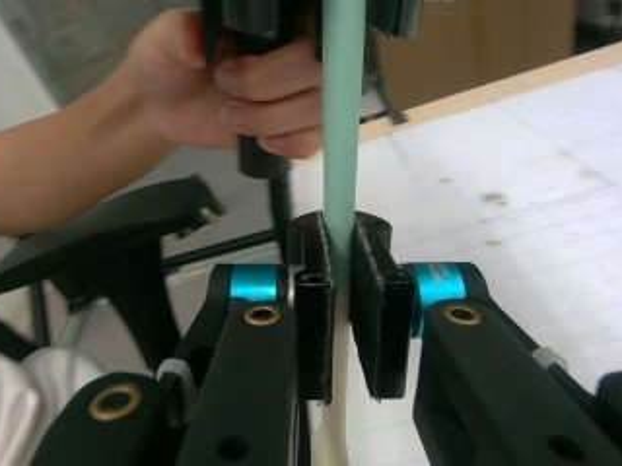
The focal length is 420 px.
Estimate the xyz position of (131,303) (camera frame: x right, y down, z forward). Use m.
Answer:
(-0.217, 0.086, 0.500)

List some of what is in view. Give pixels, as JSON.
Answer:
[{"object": "green handle", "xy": [343, 146]}]

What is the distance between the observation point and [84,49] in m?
2.422

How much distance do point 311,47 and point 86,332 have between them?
5.016 ft

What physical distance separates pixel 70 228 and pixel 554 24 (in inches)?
78.45

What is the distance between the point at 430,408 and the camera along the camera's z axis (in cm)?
7.3

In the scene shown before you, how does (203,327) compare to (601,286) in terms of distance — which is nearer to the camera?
(203,327)

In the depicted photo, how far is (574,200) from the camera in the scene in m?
0.324

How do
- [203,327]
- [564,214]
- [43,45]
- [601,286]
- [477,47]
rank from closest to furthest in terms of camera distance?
[203,327]
[601,286]
[564,214]
[477,47]
[43,45]

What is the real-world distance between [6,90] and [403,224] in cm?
296.3

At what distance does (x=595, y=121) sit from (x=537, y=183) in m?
0.110

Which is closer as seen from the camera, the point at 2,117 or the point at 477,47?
the point at 477,47

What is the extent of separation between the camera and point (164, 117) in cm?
25.4

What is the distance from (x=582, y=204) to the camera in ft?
1.042

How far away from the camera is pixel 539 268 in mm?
282

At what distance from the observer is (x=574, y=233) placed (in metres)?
0.297

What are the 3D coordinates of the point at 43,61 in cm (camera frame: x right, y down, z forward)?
(-159.5, -102.8, 242.8)

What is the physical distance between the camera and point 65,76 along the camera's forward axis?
8.156 feet
